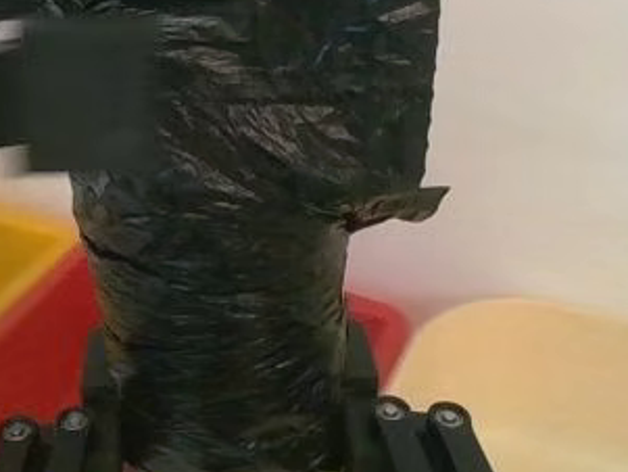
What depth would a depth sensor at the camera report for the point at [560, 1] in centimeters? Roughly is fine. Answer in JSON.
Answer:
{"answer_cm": 32}
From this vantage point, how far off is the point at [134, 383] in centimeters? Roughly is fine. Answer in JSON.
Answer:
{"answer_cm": 15}
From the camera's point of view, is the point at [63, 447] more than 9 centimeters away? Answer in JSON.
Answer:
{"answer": true}
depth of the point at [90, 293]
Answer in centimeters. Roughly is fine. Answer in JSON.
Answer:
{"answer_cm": 43}
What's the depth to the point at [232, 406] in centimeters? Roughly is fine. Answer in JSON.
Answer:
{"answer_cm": 14}
